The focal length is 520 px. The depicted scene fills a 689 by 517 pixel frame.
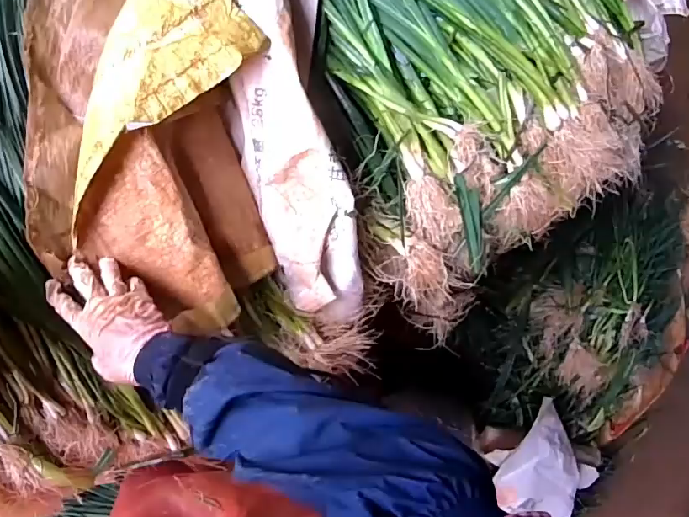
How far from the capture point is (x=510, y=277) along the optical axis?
1278 mm

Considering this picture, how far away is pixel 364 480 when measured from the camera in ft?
0.889

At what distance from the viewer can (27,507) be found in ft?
1.538

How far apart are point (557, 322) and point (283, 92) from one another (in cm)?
99.7

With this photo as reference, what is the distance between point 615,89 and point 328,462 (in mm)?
626

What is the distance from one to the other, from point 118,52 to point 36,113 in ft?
0.387

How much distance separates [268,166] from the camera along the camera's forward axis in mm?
554

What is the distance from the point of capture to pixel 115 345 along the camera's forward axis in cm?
42.6

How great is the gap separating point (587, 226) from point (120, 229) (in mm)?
1236

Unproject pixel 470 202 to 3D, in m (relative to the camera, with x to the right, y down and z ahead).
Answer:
(0.158, -0.067, 0.635)

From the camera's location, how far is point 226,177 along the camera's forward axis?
23.21 inches

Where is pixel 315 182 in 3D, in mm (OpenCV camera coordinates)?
(-32, -84, 568)

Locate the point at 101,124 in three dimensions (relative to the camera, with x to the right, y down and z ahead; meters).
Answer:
(-0.233, -0.122, 0.445)

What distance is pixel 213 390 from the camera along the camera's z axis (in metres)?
0.362

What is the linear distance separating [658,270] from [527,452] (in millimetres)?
682

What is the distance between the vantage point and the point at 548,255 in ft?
4.188

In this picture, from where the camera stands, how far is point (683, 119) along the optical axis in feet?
5.997
